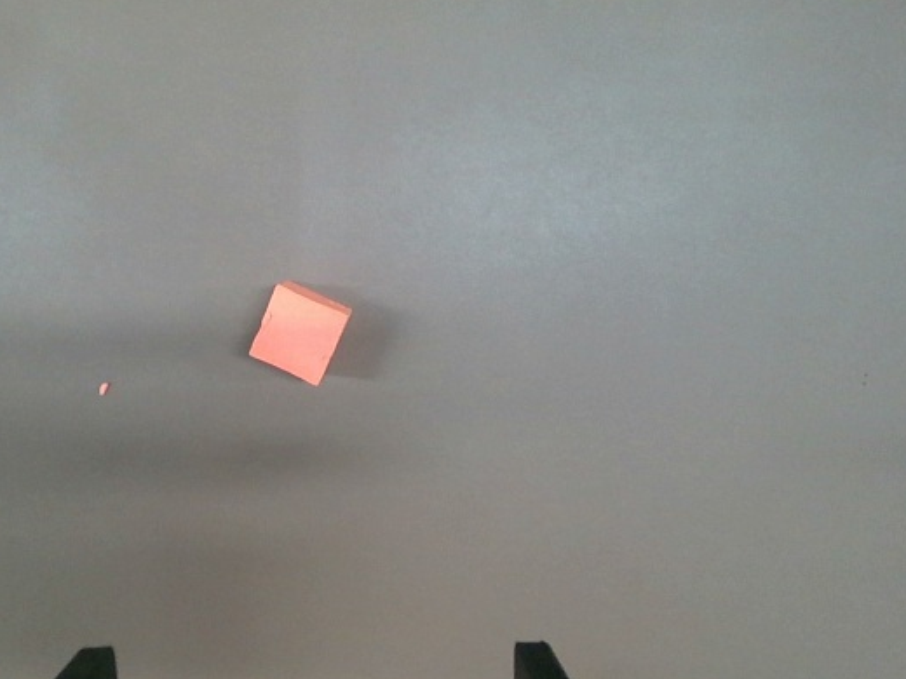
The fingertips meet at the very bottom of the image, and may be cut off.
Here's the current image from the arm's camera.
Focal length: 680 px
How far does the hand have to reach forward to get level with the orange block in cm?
36.8cm
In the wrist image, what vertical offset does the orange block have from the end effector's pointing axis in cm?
up: 7.6cm
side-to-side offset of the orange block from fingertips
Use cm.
left: 3.3cm
